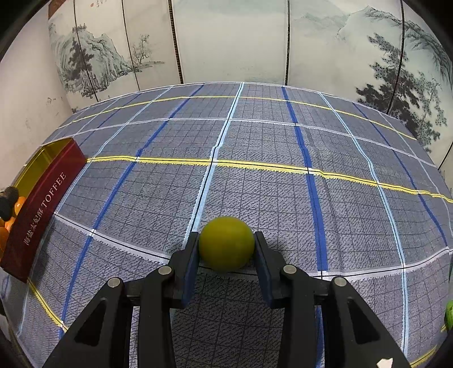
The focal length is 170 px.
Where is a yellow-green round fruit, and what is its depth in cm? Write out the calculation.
Location: (226, 243)
Endpoints: (198, 243), (254, 243)
Span in the image = 254 - 198 = 56 px
Physical span ≈ 3.4 cm
Depth = focal length * physical span / span in the image = 170 * 3.4 / 56 = 10.3 cm
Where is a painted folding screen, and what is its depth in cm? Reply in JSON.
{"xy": [226, 42], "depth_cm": 53.4}
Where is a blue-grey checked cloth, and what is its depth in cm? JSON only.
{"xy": [255, 141], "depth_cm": 20.7}
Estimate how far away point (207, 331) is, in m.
0.086
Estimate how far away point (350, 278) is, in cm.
9.6
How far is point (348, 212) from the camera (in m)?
0.134
